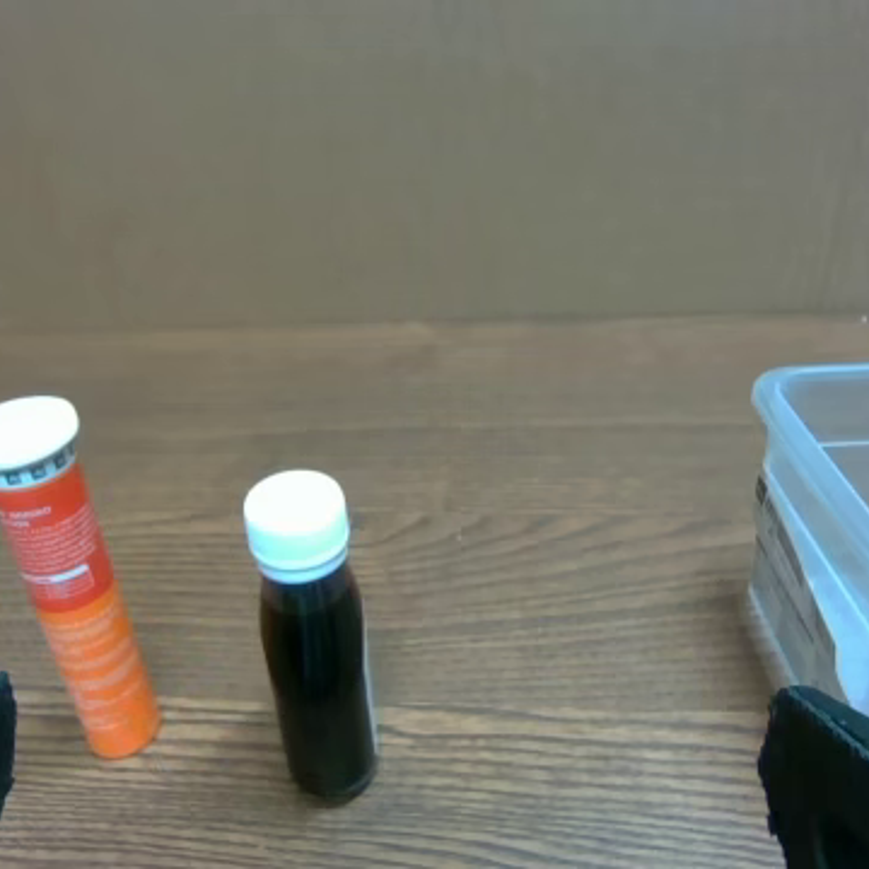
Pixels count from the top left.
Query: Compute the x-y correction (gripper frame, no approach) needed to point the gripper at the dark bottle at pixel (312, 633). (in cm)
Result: Left by 2.2 cm and down by 8.0 cm.
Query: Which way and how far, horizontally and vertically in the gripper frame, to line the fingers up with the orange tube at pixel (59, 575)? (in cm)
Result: Left by 10.1 cm and down by 7.3 cm.
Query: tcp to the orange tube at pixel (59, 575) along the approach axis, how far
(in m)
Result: 0.127 m.
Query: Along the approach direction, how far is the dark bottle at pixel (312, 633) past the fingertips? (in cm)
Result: 10.9 cm.
